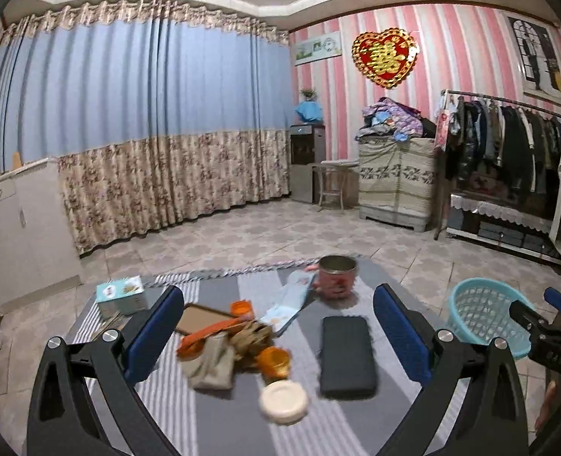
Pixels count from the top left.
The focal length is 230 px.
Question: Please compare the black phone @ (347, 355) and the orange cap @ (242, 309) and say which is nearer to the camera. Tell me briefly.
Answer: That would be the black phone.

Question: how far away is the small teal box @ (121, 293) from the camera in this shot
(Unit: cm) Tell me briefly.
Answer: Depth: 36.5 cm.

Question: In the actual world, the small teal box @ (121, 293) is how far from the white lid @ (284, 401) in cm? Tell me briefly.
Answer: My estimate is 35.4 cm.

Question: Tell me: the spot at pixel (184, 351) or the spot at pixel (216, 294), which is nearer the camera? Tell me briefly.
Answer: The spot at pixel (184, 351).

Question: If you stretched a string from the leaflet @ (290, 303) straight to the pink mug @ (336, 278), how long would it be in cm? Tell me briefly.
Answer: Best guess: 9.5 cm.

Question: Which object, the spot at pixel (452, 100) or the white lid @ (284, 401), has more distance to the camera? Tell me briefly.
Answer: The spot at pixel (452, 100) is farther.

